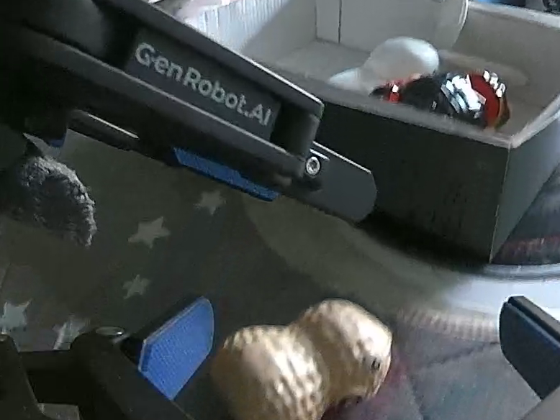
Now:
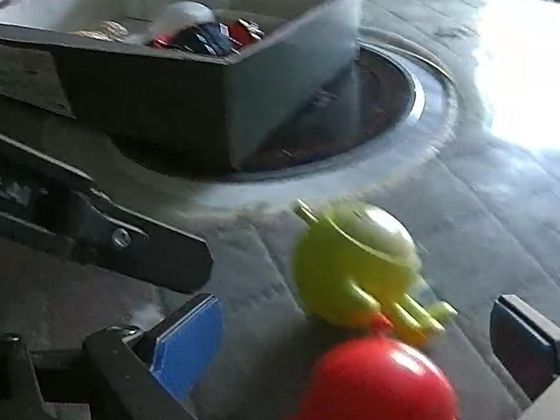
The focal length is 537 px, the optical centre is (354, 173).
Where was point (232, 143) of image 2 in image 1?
[495, 234]
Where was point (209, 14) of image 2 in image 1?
[436, 57]
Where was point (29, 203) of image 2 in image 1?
on the gripper
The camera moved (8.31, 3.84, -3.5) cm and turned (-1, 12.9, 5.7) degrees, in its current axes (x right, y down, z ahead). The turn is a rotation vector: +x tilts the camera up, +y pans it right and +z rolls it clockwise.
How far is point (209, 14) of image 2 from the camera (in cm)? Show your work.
Same point in image 1: (436, 57)
Lens distortion: too large to triangulate
Depth ~ 41.3 cm
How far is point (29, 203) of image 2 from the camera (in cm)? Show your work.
Same point in image 1: it moves with the camera, so can't triangulate
Depth ~ 9.6 cm
